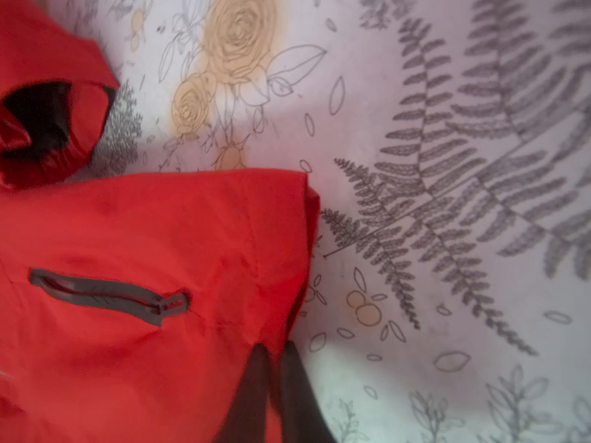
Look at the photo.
How far is the point at 524,338 from where the picture was taken?

Depth: 8.0 cm.

Where in the image do you see a black pocket zipper, and how far from the camera (in cm)?

102,292, 13.9 cm

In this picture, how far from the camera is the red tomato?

No red tomato in view, so I can't say.

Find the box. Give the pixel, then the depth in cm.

I don't see any box in this image.

